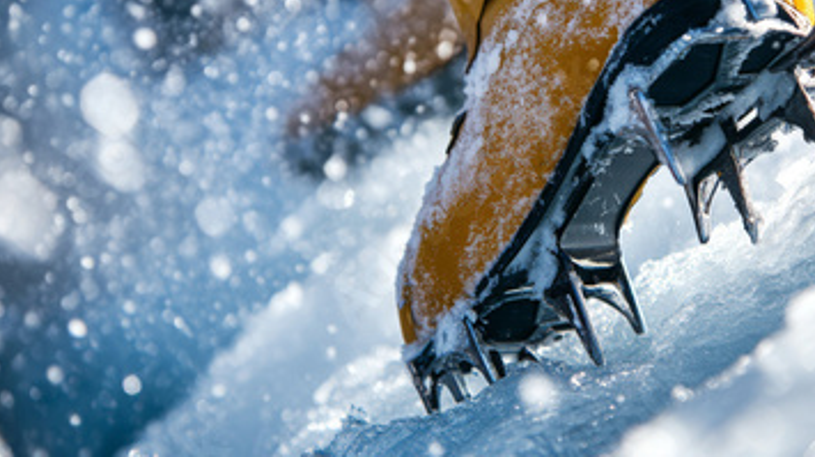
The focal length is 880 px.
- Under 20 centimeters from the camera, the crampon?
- No.
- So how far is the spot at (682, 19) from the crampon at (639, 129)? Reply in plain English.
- 5.1 centimeters
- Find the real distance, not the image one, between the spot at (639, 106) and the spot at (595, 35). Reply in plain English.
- They're about 4.3 centimeters apart.
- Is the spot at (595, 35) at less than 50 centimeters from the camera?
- Yes.
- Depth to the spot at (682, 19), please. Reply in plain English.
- 38.2 centimeters from the camera.
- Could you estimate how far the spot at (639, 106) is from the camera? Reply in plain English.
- The depth is 37.8 centimeters.
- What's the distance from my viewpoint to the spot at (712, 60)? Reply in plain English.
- Around 38.3 centimeters.
